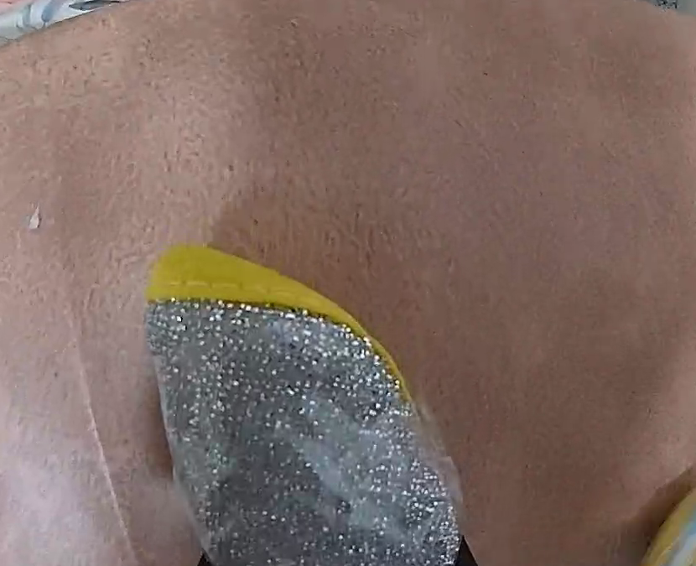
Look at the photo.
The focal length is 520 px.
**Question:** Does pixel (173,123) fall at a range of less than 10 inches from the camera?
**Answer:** Yes.

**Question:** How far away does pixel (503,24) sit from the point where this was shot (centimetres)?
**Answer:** Pixel (503,24) sits about 11.5 centimetres away.

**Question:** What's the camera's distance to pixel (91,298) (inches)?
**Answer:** The depth is 4.1 inches.

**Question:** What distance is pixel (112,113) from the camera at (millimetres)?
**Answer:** Its depth is about 105 millimetres.

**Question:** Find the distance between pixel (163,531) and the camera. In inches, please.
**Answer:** About 4.2 inches from the camera.

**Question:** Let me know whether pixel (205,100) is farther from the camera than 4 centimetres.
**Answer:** Yes.

